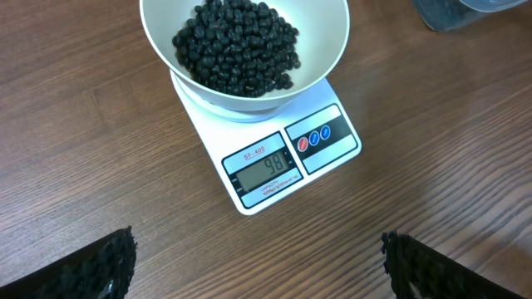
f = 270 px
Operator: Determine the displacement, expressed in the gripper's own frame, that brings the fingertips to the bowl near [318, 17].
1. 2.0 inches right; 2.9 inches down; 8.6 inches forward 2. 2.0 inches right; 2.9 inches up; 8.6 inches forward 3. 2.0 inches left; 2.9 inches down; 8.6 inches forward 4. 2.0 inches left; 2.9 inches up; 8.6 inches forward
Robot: 2. 2.0 inches right; 2.9 inches up; 8.6 inches forward
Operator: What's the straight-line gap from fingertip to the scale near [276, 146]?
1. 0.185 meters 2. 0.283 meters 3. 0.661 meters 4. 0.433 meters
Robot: 1. 0.185 meters
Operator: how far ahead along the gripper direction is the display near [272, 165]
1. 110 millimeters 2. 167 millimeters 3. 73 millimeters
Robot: 2. 167 millimeters
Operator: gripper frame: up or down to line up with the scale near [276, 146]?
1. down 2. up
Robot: 1. down
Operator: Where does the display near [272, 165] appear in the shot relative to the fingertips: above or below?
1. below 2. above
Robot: 2. above
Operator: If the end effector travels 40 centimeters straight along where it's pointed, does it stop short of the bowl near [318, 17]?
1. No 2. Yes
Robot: 1. No
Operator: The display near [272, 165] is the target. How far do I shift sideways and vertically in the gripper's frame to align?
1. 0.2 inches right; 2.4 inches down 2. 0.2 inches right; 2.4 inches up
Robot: 1. 0.2 inches right; 2.4 inches down
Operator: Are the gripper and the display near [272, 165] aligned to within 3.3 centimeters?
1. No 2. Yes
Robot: 1. No
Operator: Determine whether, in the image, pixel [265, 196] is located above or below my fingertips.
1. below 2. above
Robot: 2. above
